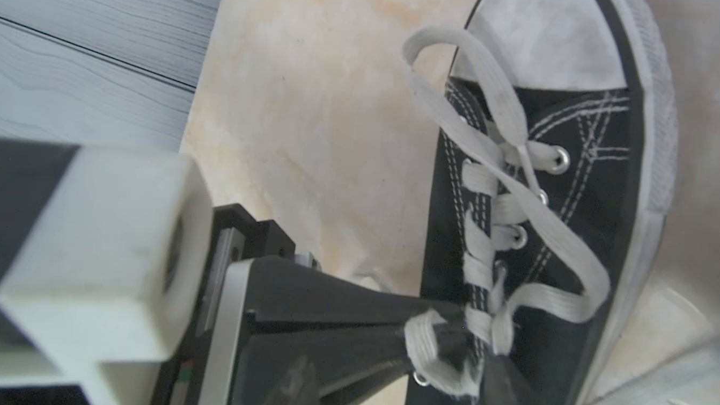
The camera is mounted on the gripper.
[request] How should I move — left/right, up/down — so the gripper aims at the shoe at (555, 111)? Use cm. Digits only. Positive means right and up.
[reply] (5.2, 4.3)
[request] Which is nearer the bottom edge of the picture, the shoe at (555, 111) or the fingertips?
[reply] the fingertips
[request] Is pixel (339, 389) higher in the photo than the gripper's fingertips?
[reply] no
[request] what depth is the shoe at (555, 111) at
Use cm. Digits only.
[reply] 12.7
